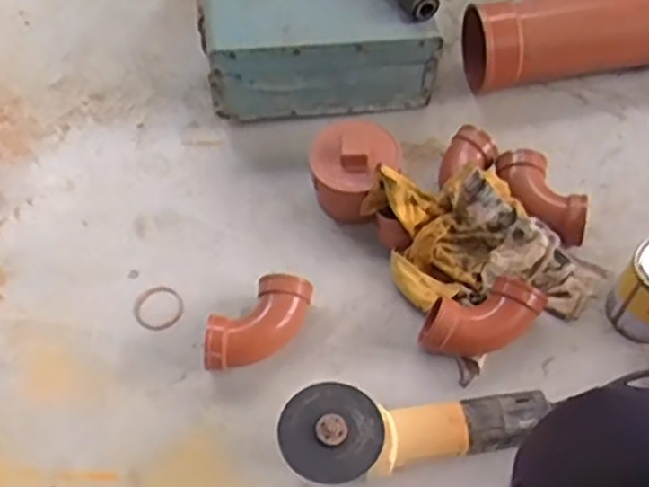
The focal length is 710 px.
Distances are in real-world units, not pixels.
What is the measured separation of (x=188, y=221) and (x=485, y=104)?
43.2 centimetres

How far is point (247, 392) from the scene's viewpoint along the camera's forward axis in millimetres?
787

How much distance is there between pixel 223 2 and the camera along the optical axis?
94.3 centimetres

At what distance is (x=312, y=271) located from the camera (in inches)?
34.10

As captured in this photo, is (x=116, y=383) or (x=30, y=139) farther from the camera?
(x=30, y=139)

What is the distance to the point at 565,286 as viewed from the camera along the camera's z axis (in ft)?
2.651

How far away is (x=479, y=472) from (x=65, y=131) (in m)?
0.720

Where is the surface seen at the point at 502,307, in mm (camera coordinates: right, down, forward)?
(190, 70, 746)

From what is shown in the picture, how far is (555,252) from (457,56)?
36.3cm

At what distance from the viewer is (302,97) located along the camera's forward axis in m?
0.970

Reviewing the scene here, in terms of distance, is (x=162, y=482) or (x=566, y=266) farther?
(x=566, y=266)

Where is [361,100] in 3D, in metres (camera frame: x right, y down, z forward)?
(0.050, -0.191, 0.982)

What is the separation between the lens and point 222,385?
0.787m

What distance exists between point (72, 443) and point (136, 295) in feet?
0.635

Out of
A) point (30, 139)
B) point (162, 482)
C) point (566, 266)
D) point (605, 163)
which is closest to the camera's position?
point (162, 482)

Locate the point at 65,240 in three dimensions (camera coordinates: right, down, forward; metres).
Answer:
(-0.333, -0.002, 0.919)

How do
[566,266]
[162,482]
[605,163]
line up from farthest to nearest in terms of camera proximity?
[605,163] > [566,266] > [162,482]

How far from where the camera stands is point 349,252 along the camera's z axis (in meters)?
0.884

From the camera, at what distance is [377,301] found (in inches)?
33.14

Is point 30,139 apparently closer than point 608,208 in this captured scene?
No

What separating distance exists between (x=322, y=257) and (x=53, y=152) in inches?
16.16

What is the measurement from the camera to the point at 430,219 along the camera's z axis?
2.780ft

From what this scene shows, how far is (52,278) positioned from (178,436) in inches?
10.78
